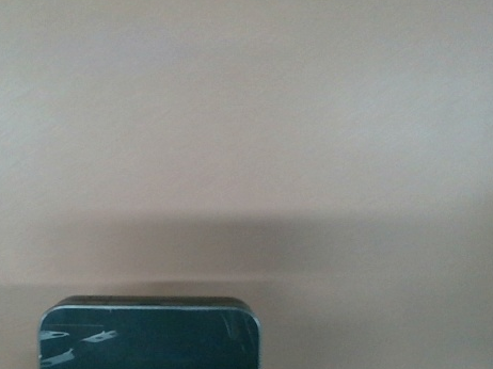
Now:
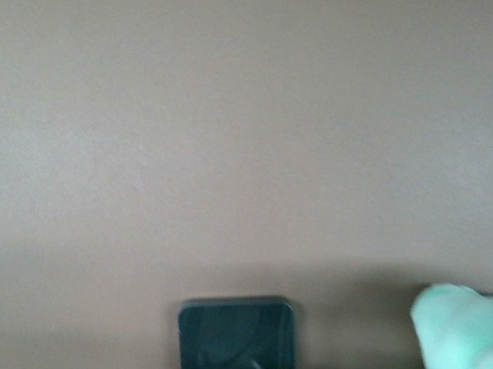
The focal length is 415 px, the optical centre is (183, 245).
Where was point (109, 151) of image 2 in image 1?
[319, 17]
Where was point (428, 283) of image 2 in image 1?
out of view
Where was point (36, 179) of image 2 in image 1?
[215, 56]
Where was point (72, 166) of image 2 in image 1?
[267, 38]
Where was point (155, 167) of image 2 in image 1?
[378, 41]
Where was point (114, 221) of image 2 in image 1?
[324, 115]
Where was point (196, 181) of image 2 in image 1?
[429, 60]
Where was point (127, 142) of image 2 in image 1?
[344, 4]
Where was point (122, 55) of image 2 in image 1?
out of view
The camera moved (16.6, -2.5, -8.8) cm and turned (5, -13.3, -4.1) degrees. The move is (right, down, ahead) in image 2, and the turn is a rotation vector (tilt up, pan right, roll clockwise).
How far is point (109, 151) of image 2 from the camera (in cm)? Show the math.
Same point in image 1: (319, 17)
Lens distortion: small
With the camera's turn undone = (319, 17) rotated by (-5, 13.3, 4.1) degrees = (444, 54)
Disparity in x = 444 - 109 = 335 px
Pixels from centre = 444 - 183 = 261 px
Depth = (focal length * move right - pixels from centre * move ahead) / disparity = (415 * 16.6 - 261 * (-8.8)) / 335 = (6889 - (-2296.8)) / 335 = 9185.8 / 335 = 27.4 cm
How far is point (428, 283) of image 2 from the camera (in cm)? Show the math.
Same point in image 1: out of view, so can't triangulate
Estimated depth ~ 25.2 cm
